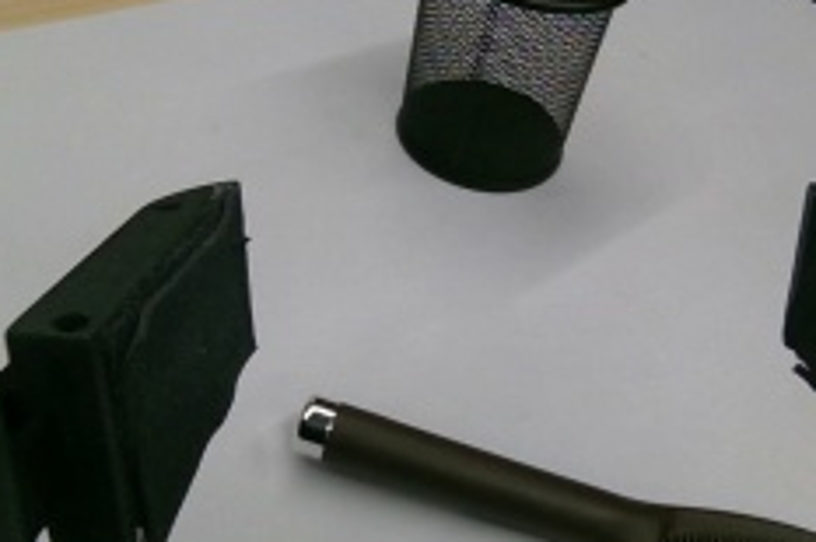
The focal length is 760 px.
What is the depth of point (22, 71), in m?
0.345
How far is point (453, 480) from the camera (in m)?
0.229
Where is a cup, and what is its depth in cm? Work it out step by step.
Position in the image: (474, 106)
Opposite edges: (418, 12), (586, 83)
Apparent size = √((586 - 418)² + (83 - 12)²) = 182 px
Real size ≈ 7.7 cm
Distance from the camera = focal length · real size / apparent size = 760 · 7.7 / 182 = 32.2 cm
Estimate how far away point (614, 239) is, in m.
0.345
